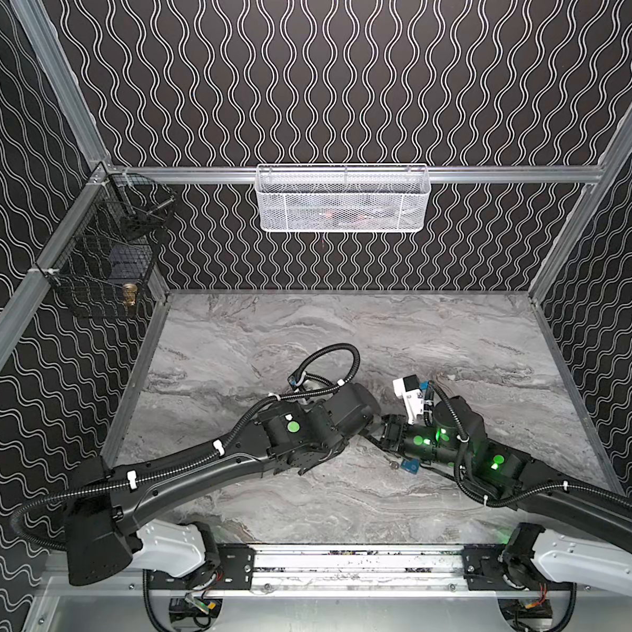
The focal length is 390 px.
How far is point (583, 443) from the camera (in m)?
0.922
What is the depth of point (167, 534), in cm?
55.9
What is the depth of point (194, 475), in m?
0.445
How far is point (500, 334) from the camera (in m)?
1.132
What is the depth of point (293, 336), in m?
1.120
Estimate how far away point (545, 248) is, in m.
1.129
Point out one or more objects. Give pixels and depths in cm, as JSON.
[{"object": "aluminium base rail", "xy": [277, 570], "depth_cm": 76.8}, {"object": "brass object in black basket", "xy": [129, 288], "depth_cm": 82.8}]
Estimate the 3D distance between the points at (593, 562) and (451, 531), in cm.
28.5
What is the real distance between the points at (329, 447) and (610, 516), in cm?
35.5
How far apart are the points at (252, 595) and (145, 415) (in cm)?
48.7
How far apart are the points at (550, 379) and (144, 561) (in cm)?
98.5
